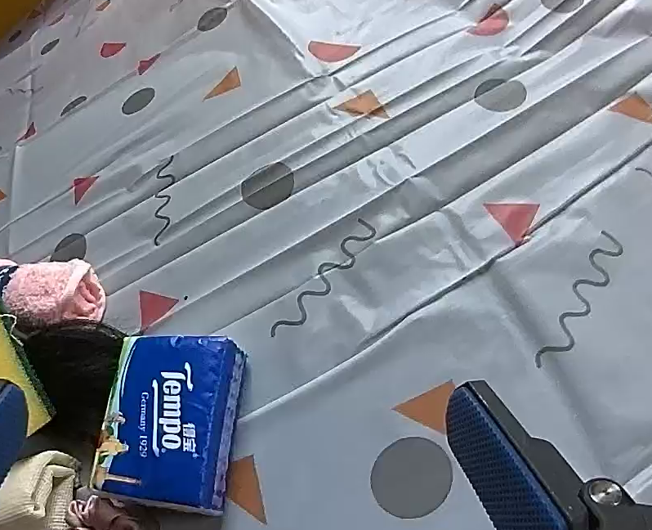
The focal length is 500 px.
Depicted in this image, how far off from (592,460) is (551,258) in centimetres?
8.8

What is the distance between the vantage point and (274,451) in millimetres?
196

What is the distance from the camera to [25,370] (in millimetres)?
203

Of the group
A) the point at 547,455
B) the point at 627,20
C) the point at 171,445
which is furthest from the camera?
the point at 627,20

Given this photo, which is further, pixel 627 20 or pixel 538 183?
pixel 627 20

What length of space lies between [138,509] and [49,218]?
22.4cm

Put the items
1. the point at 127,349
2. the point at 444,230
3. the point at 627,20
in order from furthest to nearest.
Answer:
the point at 627,20
the point at 444,230
the point at 127,349

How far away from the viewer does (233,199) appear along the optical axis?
10.88 inches

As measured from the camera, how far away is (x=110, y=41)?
17.55 inches

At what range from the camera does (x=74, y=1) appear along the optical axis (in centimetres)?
58.7

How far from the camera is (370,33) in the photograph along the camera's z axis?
1.047 feet

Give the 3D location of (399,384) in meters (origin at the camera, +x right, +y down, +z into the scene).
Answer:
(0.030, 0.048, 0.198)

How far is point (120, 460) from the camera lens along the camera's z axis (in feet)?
0.586

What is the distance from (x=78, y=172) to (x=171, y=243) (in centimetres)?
13.0

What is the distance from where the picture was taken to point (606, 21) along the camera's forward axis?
261 millimetres

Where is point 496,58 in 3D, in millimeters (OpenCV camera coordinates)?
(108, -122, 276)

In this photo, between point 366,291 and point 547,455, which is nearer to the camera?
point 547,455

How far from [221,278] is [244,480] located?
0.103 meters

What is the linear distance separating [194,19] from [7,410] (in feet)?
1.328

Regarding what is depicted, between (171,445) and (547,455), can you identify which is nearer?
(547,455)

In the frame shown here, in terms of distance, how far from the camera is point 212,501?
0.172 metres

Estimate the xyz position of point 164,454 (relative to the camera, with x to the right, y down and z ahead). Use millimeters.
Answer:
(-59, 74, 177)

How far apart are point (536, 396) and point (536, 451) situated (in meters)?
0.104
